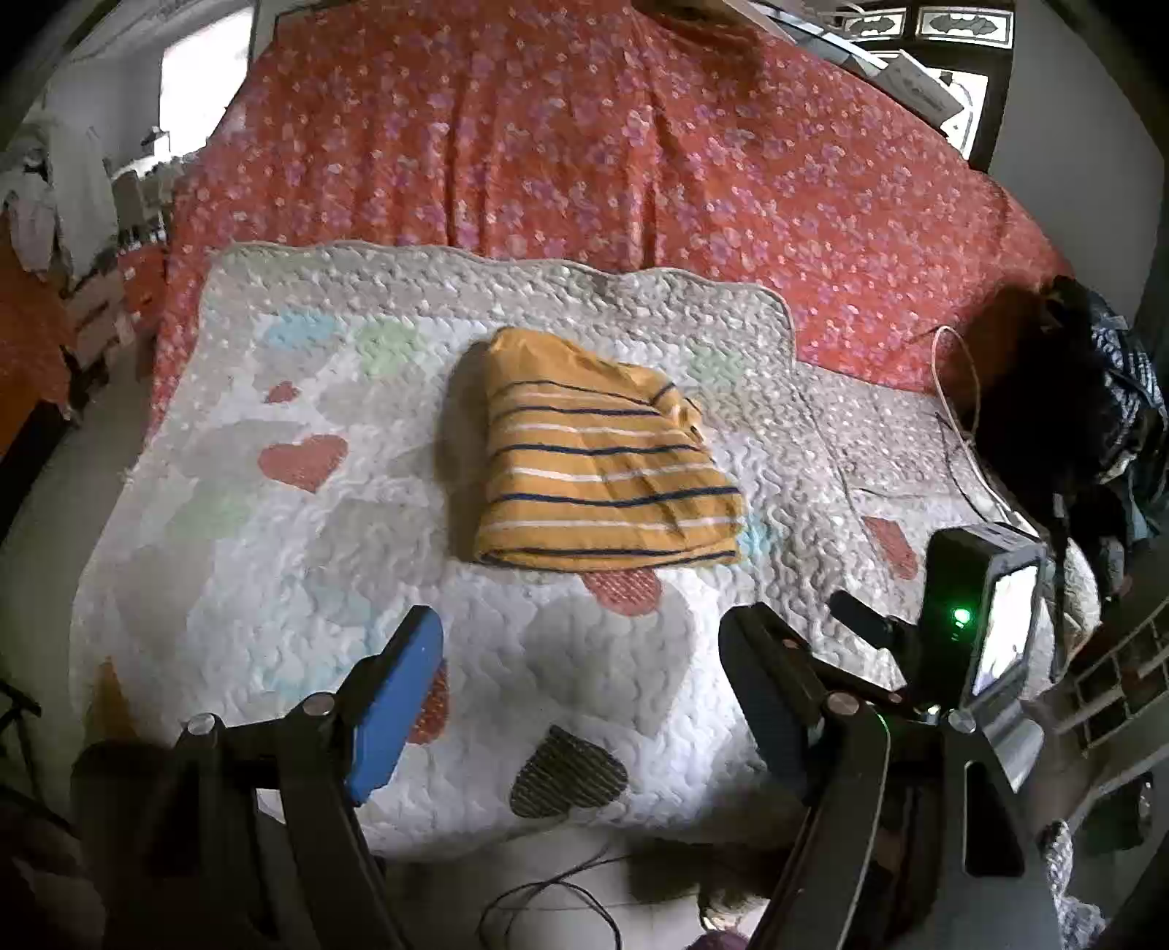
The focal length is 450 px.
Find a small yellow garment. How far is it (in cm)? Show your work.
Position in the image: (603, 476)
Edges: (488, 446), (711, 459)
Apparent size = √((711 − 488)² + (459 − 446)²) = 223 px
True size ≈ 16.8 cm
Depth = focal length × true size / apparent size = 450 × 16.8 / 223 = 33.9 cm
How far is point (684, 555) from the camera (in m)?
0.333
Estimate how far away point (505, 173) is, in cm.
43.9
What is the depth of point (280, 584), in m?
0.263
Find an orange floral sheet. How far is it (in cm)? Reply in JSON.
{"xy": [611, 137], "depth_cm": 41.1}
